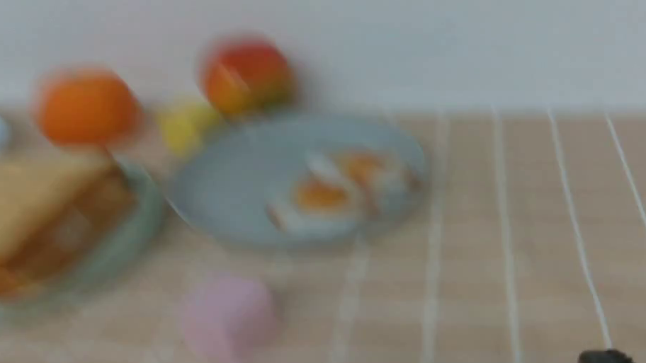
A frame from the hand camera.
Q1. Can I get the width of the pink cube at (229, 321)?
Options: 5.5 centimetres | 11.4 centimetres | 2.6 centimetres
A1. 5.5 centimetres

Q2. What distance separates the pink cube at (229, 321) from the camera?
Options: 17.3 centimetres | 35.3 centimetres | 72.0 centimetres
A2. 35.3 centimetres

